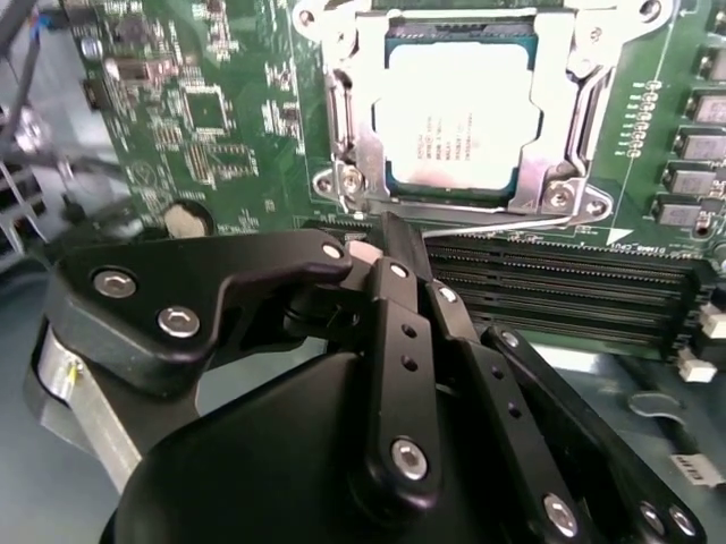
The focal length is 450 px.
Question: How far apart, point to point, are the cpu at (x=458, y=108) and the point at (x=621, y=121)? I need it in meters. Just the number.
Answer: 0.047

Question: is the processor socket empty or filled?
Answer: it's filled, with a silver chip sitting in it.

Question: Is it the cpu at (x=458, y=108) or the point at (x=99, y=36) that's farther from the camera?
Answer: point at (x=99, y=36)

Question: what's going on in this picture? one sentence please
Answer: a black robotic hand with metal screws is reaching over a computer circuit board, with its fingertips near a row of long dark slots.

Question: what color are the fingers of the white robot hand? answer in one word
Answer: black

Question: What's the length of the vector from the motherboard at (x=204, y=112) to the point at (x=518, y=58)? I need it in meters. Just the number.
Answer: 0.113

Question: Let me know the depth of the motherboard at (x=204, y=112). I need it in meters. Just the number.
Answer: 0.169

